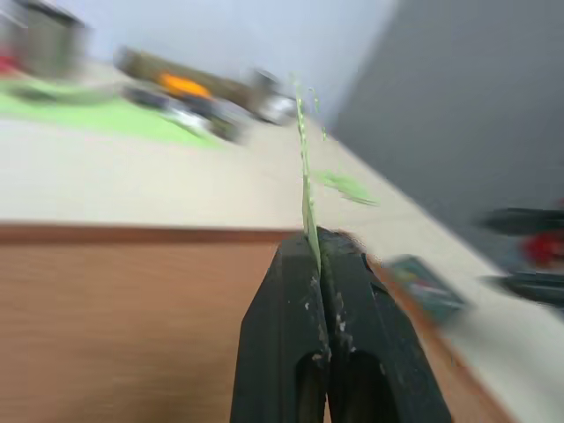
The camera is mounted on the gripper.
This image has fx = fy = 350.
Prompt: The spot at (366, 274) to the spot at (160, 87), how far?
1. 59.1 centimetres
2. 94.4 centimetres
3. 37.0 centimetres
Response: 1.

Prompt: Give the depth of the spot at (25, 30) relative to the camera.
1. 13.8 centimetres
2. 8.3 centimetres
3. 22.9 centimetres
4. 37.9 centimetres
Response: 4.

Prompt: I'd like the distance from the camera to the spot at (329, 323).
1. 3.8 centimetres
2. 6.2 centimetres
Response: 2.

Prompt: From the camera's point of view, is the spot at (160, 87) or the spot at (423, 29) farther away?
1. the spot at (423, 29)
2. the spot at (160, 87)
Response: 1.

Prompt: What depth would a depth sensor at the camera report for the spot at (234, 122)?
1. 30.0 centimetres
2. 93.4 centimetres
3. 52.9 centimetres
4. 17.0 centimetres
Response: 3.

